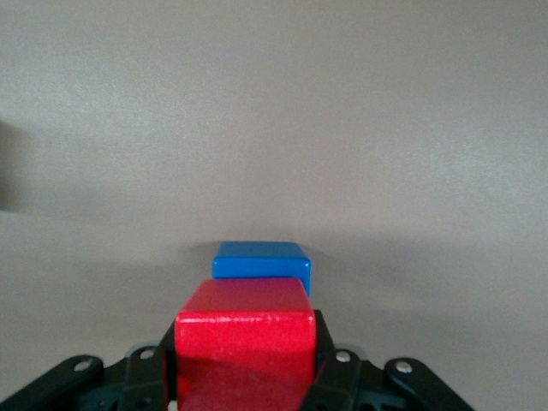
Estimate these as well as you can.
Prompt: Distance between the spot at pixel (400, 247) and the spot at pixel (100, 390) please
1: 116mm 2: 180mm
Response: 2

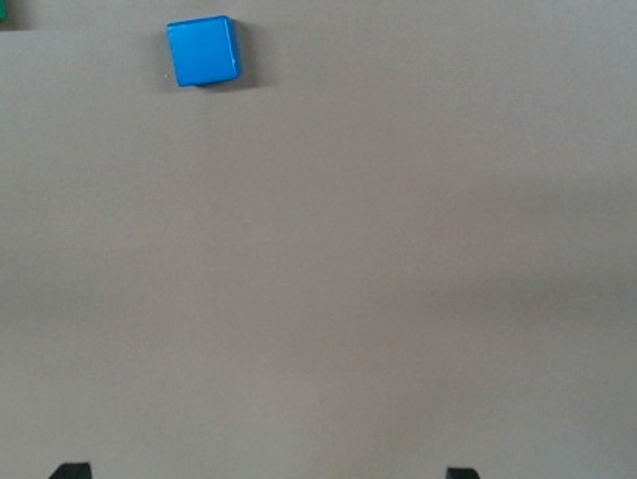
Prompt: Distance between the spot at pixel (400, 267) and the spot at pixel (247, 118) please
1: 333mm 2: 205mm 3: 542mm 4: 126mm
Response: 2

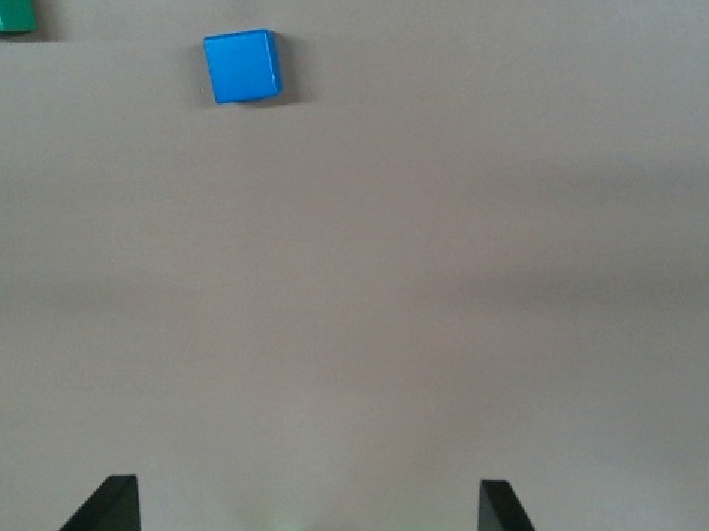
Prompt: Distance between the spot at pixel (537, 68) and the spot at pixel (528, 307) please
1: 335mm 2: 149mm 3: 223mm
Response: 3

